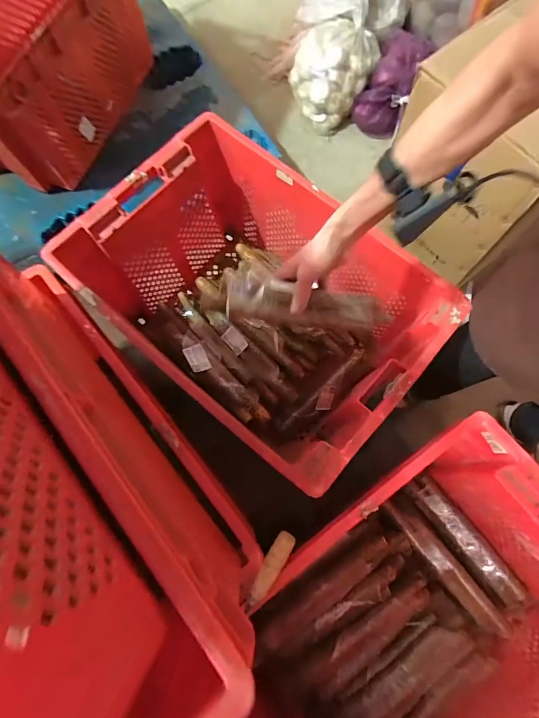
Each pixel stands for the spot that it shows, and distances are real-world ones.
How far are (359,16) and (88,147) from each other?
94.4 centimetres

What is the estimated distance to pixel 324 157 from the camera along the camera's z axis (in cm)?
120.8

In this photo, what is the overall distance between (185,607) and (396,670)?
2.002ft

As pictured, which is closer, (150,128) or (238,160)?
(238,160)

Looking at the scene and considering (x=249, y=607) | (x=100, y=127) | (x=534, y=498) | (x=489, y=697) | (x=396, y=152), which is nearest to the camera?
(x=396, y=152)

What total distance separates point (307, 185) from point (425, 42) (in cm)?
93.2

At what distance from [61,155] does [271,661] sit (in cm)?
121.3

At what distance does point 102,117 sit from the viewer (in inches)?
42.44

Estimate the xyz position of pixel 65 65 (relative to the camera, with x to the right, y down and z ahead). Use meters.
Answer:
(-0.493, -0.712, 0.945)

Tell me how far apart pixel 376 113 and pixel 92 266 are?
100.4cm

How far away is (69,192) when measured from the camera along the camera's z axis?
108.5cm

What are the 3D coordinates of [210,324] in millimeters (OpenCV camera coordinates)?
(-132, -78, 852)

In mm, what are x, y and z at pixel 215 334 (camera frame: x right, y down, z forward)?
(-119, -52, 837)

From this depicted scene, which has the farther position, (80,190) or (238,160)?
(80,190)

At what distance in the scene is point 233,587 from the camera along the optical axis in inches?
20.01

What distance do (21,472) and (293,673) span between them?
0.636 meters

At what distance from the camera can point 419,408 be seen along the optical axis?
3.349ft

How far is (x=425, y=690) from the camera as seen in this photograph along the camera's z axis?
1.951 feet

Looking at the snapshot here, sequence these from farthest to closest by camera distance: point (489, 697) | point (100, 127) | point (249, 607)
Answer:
point (100, 127), point (489, 697), point (249, 607)

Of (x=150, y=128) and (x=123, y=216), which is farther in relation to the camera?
(x=150, y=128)

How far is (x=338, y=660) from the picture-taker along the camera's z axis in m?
0.621

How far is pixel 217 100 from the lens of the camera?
114.4 cm

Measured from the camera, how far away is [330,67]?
3.873ft
